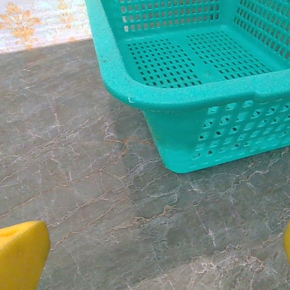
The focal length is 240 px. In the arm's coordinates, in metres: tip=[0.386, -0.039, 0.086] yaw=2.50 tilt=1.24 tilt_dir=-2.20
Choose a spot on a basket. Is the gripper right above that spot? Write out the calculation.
Basket: pixel (211, 91)
Going straight down, the gripper lands at: (172, 282)
Error right in the picture ≈ 0.021 m
Error up in the picture ≈ 0.046 m
Picture right, in the arm's axes = (cos(yaw), sin(yaw)) = (cos(2.50), sin(2.50)) = (-0.801, 0.598)
Picture up, in the arm's axes = (-sin(yaw), cos(yaw)) = (-0.598, -0.801)
Move = error right × picture right + error up × picture up = 0.021 × (-0.801, 0.598) + 0.046 × (-0.598, -0.801) = (-0.044, -0.024) m
Target = tip + move = (0.386, -0.039) + (-0.044, -0.024) = (0.342, -0.063) m
Distance to move = √((-0.044)² + (-0.024)²) = 0.050 m
Lined up (within 0.02 m)? 0.050 ≥ 0.02, so no
